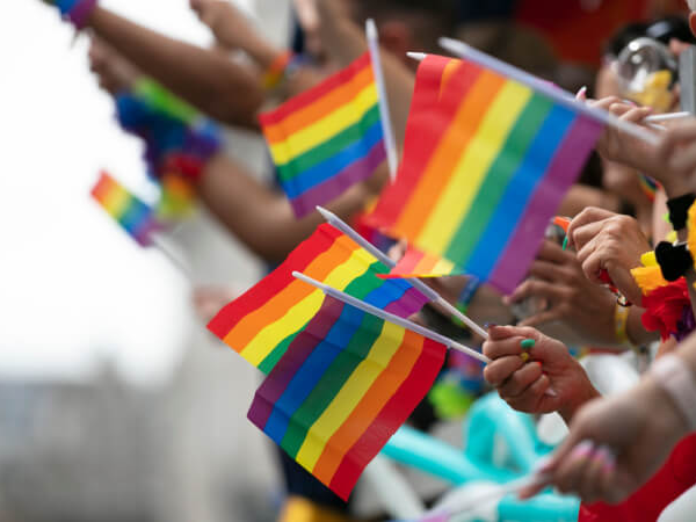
Which one is less deep in the scene, the flag stick at [539, 87] or point [618, 359]?
[1] point [618, 359]
[2] the flag stick at [539, 87]

[2]

Quick one: depth of the small handheld rainbow flag at [484, 169]?
[1] 1.70 m
[2] 3.63 m

[1]

Say the depth of point [454, 202].
[1] 0.76 m
[2] 0.51 m
[3] 1.71 m
[4] 1.14 m

[3]

Which has more distance from the camera: point [441, 234] or point [653, 59]?
[1] point [441, 234]
[2] point [653, 59]

[2]

Estimate the real-world distance between the flag stick at [539, 87] and the small handheld rainbow flag at [484, 169].
[1] 0.05 m
[2] 0.10 m

[2]

